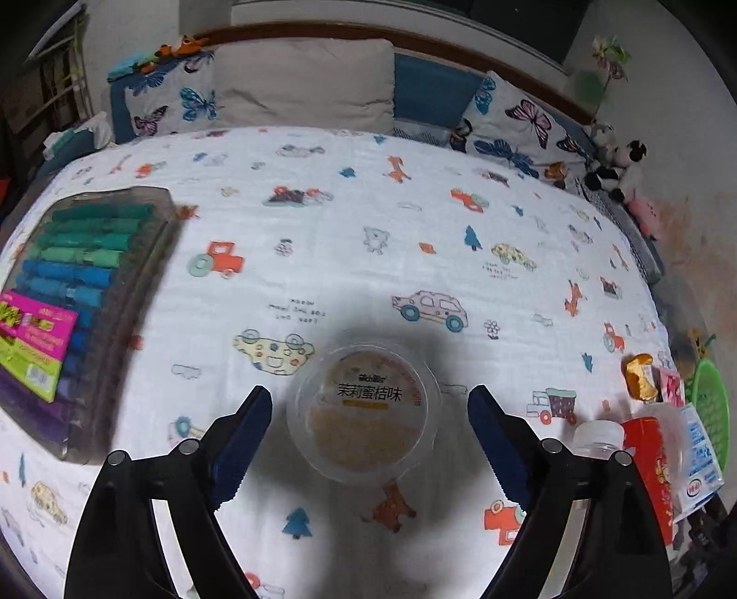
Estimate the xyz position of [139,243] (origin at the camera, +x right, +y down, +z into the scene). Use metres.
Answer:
(-0.155, -0.048, 0.142)

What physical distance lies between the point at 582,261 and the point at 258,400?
357 millimetres

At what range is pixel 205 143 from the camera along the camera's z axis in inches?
10.23

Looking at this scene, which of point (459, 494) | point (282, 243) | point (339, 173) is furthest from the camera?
point (339, 173)

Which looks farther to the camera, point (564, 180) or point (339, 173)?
point (564, 180)

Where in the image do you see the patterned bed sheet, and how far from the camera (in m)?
(369, 231), 0.217 m

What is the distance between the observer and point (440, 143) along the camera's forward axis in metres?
0.884

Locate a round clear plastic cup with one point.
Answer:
(364,415)

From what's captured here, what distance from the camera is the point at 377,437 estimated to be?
11.4 cm

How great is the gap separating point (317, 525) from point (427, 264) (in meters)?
0.189

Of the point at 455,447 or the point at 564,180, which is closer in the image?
the point at 455,447

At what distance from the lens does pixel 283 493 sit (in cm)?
12.2

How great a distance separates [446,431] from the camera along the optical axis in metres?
0.151

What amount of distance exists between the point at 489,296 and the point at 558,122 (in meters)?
1.163

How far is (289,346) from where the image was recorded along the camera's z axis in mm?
163

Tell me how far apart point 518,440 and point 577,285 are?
251 millimetres

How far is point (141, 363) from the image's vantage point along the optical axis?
5.45 inches

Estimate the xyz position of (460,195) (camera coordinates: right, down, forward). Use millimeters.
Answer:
(98, -124, 269)

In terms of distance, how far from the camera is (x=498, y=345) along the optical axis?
185 millimetres
